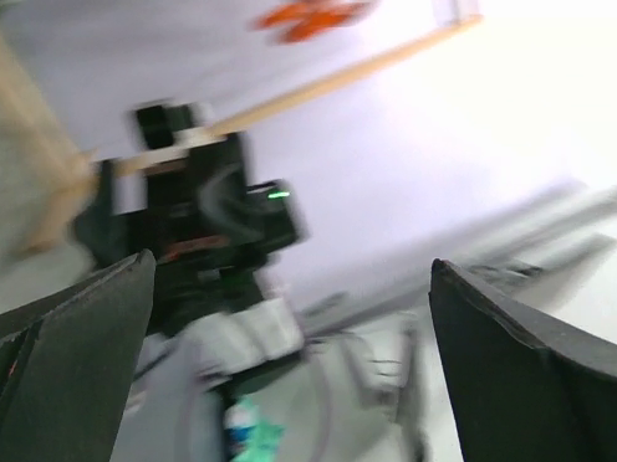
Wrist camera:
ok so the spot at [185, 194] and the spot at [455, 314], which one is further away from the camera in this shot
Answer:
The spot at [185, 194].
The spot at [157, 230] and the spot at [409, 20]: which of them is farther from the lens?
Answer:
The spot at [409, 20].
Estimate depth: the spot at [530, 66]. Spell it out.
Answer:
Eight hundred sixty-seven millimetres.
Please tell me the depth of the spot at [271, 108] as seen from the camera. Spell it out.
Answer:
Eight hundred six millimetres.
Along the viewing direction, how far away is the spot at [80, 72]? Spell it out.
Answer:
Seven hundred forty millimetres.
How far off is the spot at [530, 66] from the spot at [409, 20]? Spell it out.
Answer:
Two hundred forty-eight millimetres.
